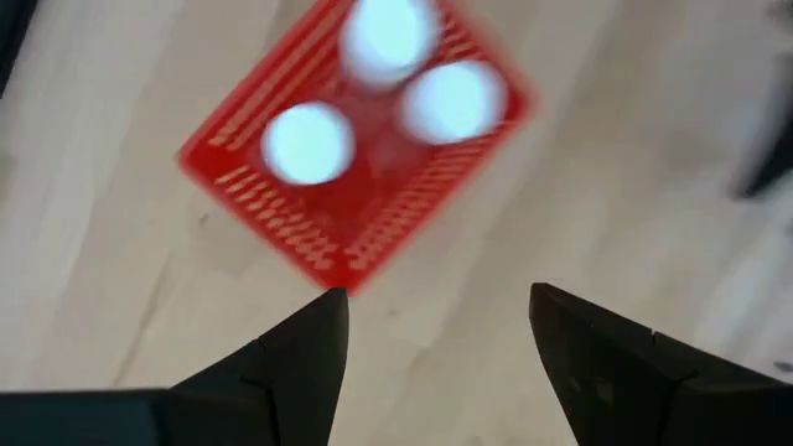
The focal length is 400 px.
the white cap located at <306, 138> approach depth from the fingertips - 102 millimetres.
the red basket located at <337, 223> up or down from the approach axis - Down.
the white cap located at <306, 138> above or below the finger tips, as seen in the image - Above.
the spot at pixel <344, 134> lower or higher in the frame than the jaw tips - Higher.
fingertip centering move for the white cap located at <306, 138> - Left: 56 millimetres, then up: 30 millimetres.
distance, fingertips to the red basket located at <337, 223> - 163 millimetres.
